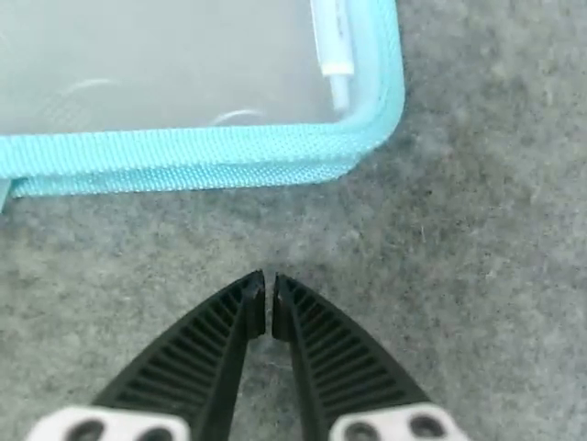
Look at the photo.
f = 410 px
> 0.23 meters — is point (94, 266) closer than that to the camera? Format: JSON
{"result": true}
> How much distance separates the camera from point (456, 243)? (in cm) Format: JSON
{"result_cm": 14.7}
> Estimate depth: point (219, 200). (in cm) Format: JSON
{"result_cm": 13.9}
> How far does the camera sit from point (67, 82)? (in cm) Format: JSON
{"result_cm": 13.7}
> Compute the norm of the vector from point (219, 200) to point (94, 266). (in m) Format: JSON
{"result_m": 0.044}
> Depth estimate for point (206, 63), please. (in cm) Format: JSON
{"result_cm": 14.3}
